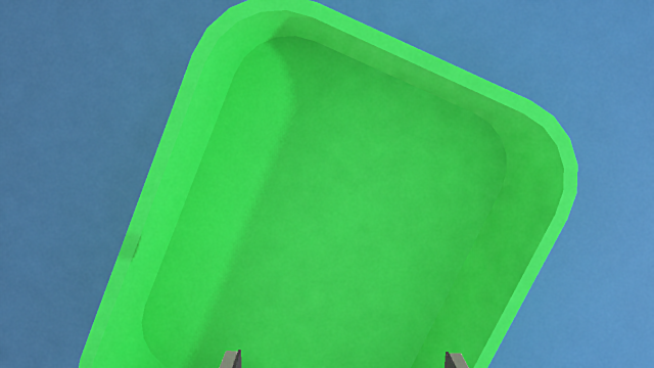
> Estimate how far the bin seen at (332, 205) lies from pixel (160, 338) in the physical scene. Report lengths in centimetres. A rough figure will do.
15 cm
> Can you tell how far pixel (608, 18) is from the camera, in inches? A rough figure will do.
10 in
